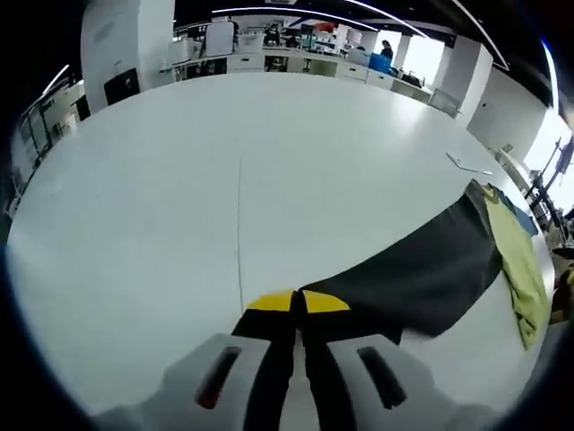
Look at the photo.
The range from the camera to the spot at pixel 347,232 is 6.3 inches.
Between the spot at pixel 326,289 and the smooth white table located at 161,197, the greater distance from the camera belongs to the smooth white table located at 161,197.
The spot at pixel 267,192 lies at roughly 7.0 inches from the camera.
